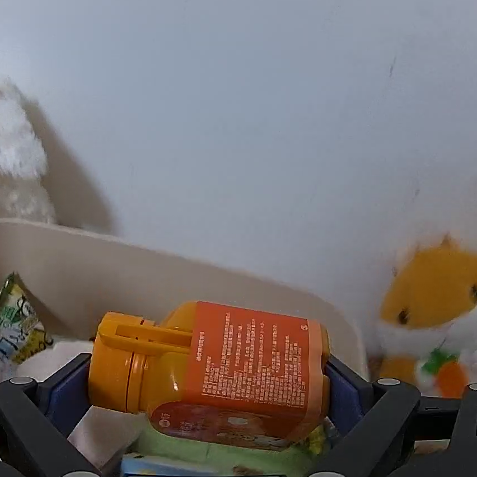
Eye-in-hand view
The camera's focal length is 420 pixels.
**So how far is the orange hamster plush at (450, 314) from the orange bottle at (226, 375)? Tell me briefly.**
roughly 21.2cm

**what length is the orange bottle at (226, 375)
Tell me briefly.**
It comes to about 6.9cm.

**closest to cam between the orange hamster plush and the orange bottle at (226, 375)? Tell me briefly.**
The orange bottle is closer to the camera.

